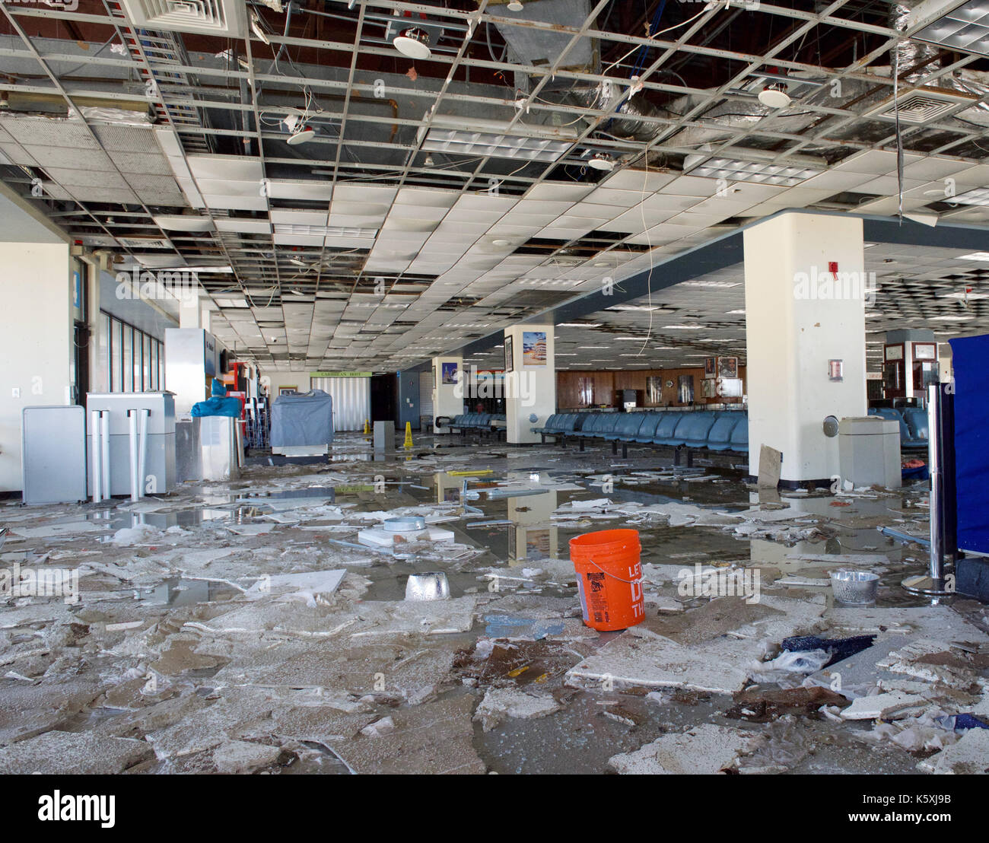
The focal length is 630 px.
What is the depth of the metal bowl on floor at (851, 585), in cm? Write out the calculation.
Edge pixels: (831, 586), (877, 586)
Actual size: about 22.6 cm
Size in the image = 877 - 831 = 46 px
Depth = focal length * actual size / size in the image = 630 * 22.6 / 46 = 309.5 cm
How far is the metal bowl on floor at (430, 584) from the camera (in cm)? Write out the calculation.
Edge pixels: (406, 587), (449, 586)
Actual size: about 23.0 cm
Size in the image = sqrt((449 - 406)^2 + (587 - 586)^2) = 43 px
Depth = focal length * actual size / size in the image = 630 * 23.0 / 43 = 337.0 cm
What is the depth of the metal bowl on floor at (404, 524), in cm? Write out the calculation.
Edge pixels: (383, 525), (425, 523)
Actual size: about 35.1 cm
Size in the image = sqrt((425 - 383)^2 + (525 - 523)^2) = 42 px
Depth = focal length * actual size / size in the image = 630 * 35.1 / 42 = 526.5 cm
